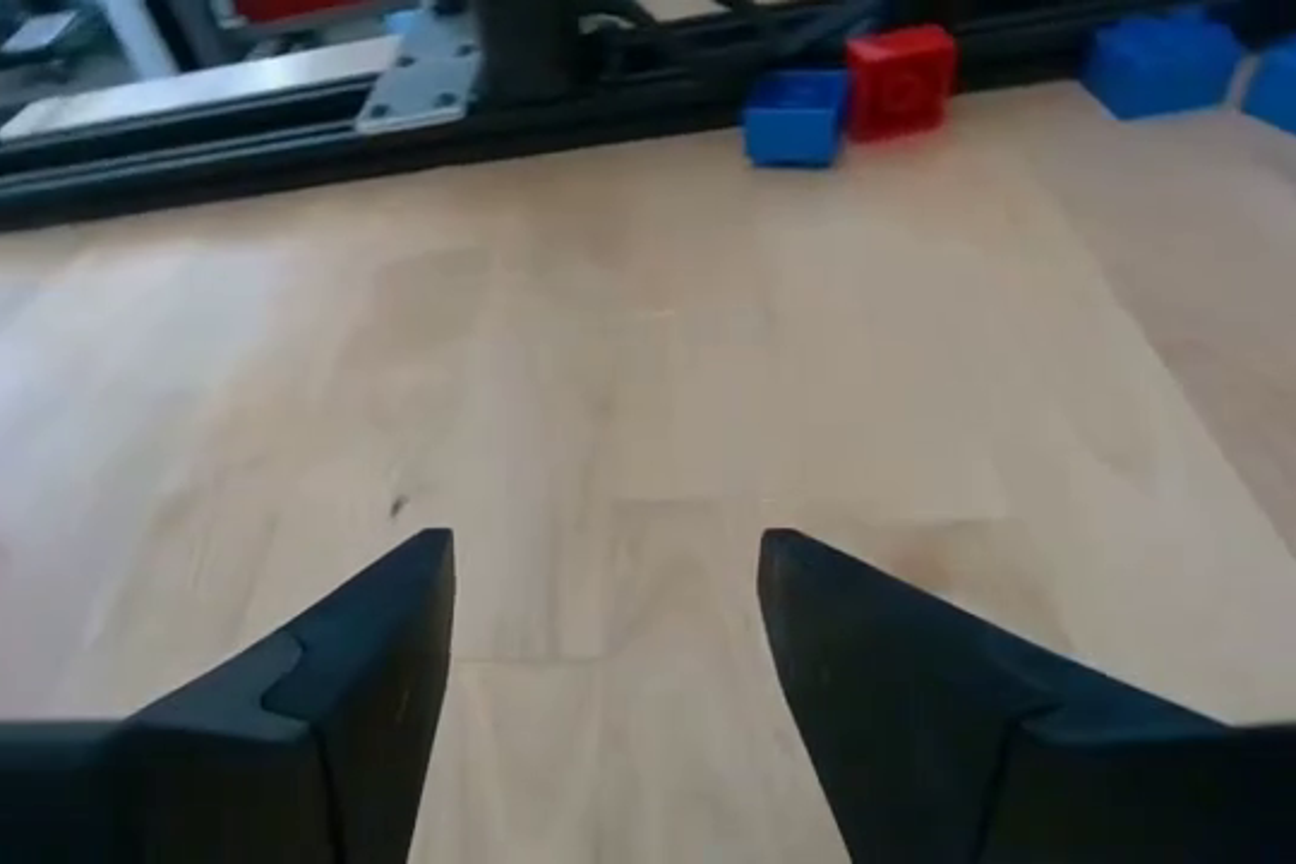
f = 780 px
> Suppose a toy car drives from the red cube at 906,58 straight to the photo's right side. Does it have to cross the middle of the photo?
no
> Relative to the red cube at 906,58, is the camera's pointing error a leftward one?
yes
> In a mirrored copy of this image, which would be further left, the small blue cube at 795,109 or the blue block at 1162,63?
the blue block
> If a person described the blue block at 1162,63 as being to the left of the small blue cube at 795,109 here, did they get it right?
no
